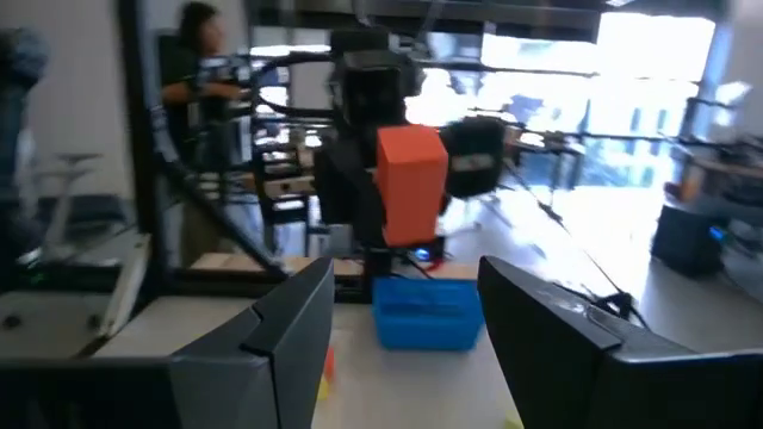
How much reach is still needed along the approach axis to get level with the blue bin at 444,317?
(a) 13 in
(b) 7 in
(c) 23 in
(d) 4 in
(a)
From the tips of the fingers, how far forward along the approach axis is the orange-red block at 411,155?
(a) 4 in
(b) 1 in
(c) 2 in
(a)
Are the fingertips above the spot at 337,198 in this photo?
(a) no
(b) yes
(a)
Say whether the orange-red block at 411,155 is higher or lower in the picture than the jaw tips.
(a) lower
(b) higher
(b)
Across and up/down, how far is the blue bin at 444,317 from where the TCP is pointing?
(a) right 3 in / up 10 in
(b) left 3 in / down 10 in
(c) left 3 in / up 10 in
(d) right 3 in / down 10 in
(d)
